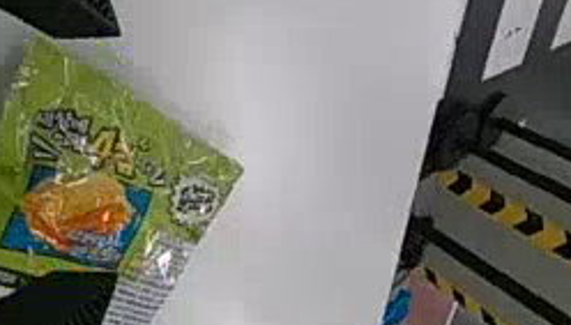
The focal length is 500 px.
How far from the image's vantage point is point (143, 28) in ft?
0.94

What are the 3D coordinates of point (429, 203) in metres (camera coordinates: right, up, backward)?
(0.774, -0.223, -2.686)

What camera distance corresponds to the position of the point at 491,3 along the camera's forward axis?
2115 millimetres

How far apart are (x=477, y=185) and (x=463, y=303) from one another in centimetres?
69.7

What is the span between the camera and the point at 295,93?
39.8 cm

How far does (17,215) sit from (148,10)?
0.14m

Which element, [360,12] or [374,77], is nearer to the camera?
[360,12]

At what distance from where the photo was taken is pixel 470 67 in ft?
7.45

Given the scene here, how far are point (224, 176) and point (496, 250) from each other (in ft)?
7.92

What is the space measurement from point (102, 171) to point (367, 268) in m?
0.43

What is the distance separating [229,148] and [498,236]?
2.37m

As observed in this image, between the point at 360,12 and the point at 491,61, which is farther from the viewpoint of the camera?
the point at 491,61

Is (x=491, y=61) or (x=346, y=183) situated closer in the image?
(x=346, y=183)

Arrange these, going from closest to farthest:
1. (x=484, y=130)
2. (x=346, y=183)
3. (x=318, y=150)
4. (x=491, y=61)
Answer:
1. (x=318, y=150)
2. (x=346, y=183)
3. (x=491, y=61)
4. (x=484, y=130)

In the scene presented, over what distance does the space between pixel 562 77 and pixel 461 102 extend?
129.7cm

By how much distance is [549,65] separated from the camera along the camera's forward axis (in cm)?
294.1

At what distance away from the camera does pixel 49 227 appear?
0.29 metres

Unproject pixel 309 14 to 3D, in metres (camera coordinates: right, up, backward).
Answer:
(0.018, 0.109, -0.367)

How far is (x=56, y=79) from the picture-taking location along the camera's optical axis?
267mm

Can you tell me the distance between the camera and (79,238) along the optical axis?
300 millimetres

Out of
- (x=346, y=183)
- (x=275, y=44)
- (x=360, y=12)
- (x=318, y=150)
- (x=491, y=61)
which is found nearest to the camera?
(x=275, y=44)

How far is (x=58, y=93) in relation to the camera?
0.27 meters

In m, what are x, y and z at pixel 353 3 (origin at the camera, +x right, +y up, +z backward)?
(0.054, 0.126, -0.392)
